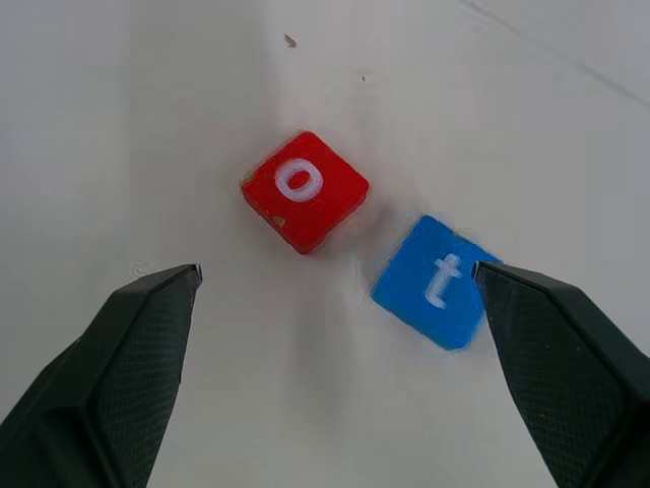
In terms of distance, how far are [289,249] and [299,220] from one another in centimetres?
1.4

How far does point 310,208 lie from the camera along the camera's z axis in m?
0.14

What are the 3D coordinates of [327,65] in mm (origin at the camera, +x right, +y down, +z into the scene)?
(4, -80, 178)

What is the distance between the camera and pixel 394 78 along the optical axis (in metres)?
0.18

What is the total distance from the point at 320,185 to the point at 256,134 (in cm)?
4.2

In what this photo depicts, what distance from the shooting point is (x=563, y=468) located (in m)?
0.07

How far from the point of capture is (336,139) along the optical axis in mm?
164

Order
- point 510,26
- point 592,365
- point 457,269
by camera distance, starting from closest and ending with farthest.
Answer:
point 592,365 → point 457,269 → point 510,26

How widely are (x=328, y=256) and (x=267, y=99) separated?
7.5cm

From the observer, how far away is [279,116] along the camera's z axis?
16.8 centimetres

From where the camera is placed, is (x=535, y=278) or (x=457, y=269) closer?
(x=535, y=278)

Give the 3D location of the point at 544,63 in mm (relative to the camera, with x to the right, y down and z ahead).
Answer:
(105, -84, 185)

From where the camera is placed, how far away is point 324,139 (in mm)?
164

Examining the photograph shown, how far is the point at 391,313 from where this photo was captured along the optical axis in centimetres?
14.1

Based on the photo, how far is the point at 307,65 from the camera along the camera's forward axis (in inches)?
7.02

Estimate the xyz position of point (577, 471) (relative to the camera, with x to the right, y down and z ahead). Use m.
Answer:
(0.042, 0.037, 0.065)

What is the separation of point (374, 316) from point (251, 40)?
5.33 inches

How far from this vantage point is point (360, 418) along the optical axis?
0.13 m

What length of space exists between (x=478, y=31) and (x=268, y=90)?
10.5cm

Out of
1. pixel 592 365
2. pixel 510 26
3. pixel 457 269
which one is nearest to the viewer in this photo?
pixel 592 365

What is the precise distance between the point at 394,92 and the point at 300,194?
0.236 ft

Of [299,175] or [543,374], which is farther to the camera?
[299,175]
